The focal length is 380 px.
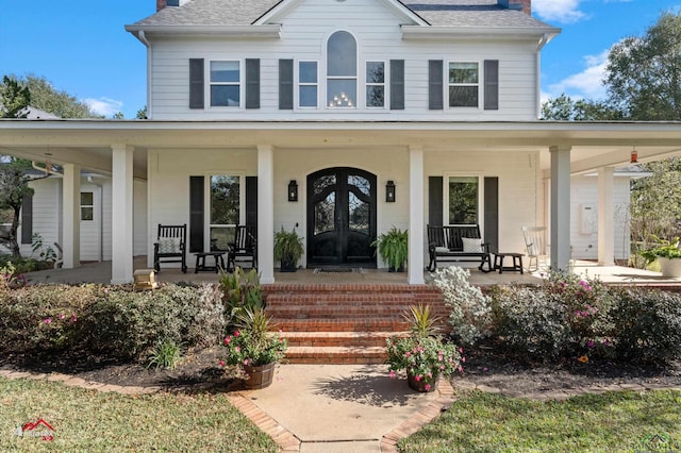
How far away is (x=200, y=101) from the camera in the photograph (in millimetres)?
9352

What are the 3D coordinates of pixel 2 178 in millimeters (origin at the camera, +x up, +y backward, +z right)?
(1319, -10422, -9203)

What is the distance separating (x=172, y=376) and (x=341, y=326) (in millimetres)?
2300

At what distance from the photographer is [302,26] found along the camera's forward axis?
30.9 feet

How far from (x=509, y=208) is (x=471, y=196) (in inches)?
38.5

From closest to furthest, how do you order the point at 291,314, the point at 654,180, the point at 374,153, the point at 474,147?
the point at 291,314, the point at 474,147, the point at 374,153, the point at 654,180

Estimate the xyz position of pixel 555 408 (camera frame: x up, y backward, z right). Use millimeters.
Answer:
(-1731, -3629, 2044)

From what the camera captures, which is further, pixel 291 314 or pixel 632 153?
pixel 632 153

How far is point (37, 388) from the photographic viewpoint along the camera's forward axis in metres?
4.07

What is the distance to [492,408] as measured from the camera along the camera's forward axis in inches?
143

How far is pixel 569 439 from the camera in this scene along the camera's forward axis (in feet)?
10.1

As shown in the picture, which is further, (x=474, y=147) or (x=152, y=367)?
(x=474, y=147)

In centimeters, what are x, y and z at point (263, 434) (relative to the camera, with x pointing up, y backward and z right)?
(-175, -323, -65)

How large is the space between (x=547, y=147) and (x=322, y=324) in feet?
18.3

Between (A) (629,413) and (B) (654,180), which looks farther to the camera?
(B) (654,180)

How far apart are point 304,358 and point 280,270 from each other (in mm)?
3946

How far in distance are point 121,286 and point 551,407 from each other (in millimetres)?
5782

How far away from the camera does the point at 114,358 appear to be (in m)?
4.94

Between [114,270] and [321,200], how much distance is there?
4.68 metres

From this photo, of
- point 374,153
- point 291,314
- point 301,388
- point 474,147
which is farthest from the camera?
point 374,153

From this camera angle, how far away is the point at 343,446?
3.08m

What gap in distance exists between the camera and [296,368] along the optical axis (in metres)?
4.78

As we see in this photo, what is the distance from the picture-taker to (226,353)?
4.98 metres
